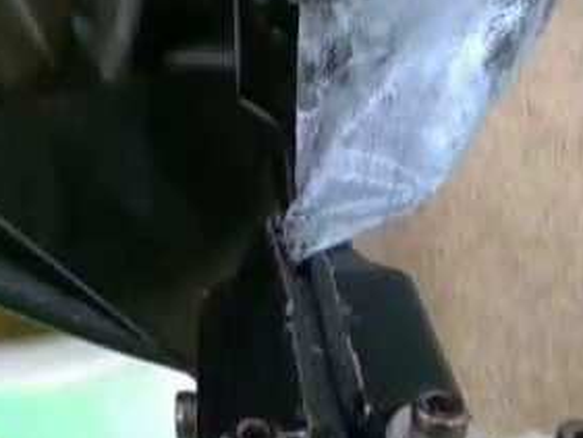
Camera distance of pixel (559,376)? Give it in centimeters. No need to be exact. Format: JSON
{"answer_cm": 47}

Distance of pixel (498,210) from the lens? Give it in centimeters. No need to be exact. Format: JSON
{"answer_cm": 51}

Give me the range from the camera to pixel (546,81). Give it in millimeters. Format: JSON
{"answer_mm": 557}

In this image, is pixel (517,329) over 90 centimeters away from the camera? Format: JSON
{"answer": false}

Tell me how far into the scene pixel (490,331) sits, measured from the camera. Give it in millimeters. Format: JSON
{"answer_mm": 475}

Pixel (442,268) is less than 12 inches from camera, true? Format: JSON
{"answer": false}

